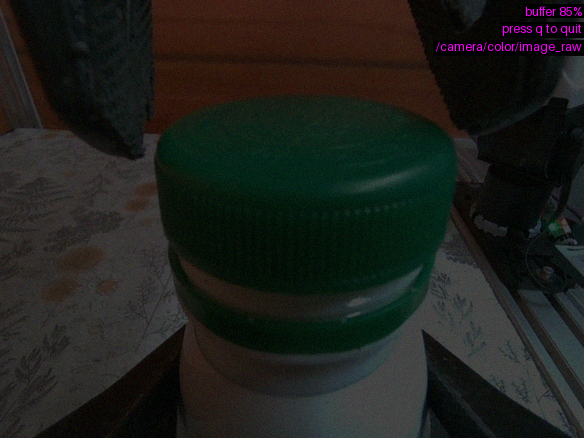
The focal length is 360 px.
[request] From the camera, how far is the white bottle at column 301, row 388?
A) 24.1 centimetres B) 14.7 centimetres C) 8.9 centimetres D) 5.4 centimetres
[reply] D
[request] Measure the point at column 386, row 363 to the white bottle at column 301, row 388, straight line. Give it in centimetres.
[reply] 1.7 centimetres
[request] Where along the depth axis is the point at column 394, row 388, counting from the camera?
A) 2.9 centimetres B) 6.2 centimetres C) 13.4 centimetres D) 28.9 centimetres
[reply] B
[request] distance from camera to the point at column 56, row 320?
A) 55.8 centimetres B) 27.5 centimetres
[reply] B
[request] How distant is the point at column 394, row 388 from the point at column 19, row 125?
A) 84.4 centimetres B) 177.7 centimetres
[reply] A
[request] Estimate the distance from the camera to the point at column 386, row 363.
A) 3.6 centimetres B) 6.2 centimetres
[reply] B
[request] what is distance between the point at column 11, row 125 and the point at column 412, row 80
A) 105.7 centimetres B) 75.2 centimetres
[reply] B
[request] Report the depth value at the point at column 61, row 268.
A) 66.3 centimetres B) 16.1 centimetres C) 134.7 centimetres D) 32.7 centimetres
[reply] D
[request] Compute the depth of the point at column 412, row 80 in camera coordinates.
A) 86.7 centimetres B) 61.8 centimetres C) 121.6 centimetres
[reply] B
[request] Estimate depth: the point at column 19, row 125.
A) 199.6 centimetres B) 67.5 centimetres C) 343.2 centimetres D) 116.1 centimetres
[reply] B
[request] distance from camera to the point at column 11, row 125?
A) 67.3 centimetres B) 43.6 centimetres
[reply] A
